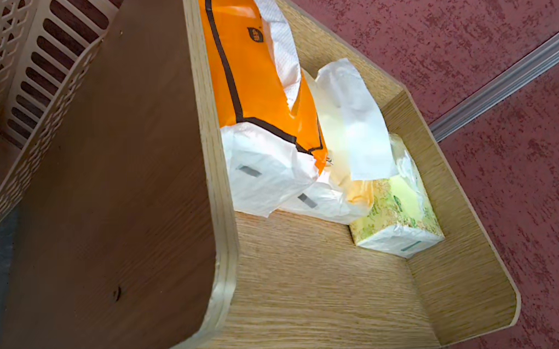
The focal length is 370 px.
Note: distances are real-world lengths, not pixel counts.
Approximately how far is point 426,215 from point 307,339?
0.583 ft

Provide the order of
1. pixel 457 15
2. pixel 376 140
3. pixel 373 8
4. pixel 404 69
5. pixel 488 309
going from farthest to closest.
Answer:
pixel 404 69 → pixel 457 15 → pixel 373 8 → pixel 488 309 → pixel 376 140

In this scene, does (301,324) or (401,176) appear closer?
(301,324)

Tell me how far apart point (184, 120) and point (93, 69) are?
7.89 inches

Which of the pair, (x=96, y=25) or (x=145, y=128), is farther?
(x=96, y=25)

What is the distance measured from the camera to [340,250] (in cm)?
32.9

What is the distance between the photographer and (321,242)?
1.035 feet

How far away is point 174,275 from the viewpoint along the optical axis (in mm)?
143

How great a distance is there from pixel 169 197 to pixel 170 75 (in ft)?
0.211

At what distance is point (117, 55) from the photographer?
10.48 inches

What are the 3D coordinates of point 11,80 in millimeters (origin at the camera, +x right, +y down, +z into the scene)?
(-320, -105, 410)

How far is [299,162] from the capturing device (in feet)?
0.733

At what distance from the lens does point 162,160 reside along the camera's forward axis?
17.2cm

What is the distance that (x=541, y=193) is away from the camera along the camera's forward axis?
762 millimetres

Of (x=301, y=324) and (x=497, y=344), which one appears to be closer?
(x=301, y=324)

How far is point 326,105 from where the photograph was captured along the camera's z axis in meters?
0.315

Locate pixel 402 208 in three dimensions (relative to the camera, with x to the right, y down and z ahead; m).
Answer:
(0.108, 0.028, 0.342)

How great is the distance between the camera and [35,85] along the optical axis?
0.420m

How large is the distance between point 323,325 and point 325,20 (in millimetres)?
472

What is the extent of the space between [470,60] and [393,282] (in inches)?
22.67

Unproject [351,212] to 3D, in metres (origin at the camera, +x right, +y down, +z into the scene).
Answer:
(0.059, 0.030, 0.321)

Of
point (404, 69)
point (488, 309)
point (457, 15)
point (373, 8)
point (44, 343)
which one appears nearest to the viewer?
point (44, 343)

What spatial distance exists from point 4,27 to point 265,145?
311mm
